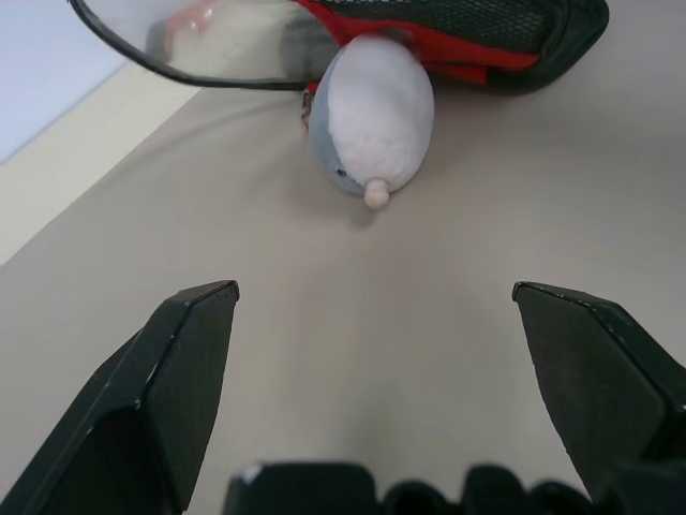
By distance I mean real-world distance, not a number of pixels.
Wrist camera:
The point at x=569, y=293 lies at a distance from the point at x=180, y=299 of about 76 mm.
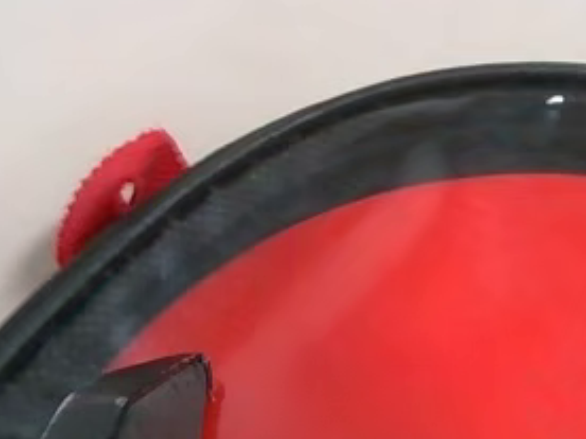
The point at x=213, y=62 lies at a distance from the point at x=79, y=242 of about 49 mm.
